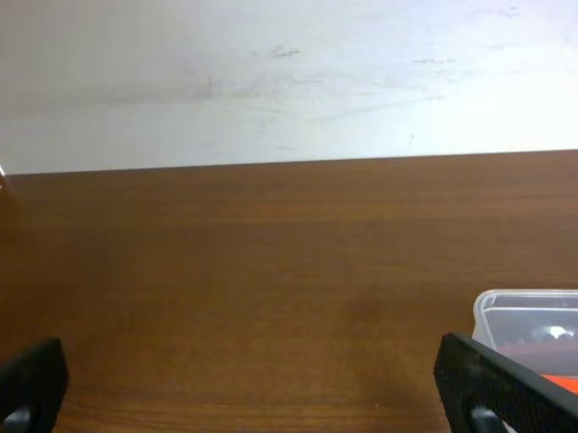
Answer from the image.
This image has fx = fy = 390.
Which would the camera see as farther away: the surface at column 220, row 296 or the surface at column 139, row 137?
The surface at column 139, row 137.
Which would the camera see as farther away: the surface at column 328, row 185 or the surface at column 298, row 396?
The surface at column 328, row 185.
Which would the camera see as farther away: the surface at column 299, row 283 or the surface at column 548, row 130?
The surface at column 548, row 130.
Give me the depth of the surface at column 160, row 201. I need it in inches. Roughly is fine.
23 inches.
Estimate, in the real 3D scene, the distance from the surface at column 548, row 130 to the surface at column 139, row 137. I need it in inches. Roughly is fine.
24 inches.
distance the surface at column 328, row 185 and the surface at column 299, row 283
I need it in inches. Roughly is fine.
7 inches.
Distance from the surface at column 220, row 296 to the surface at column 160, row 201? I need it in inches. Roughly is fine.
9 inches.
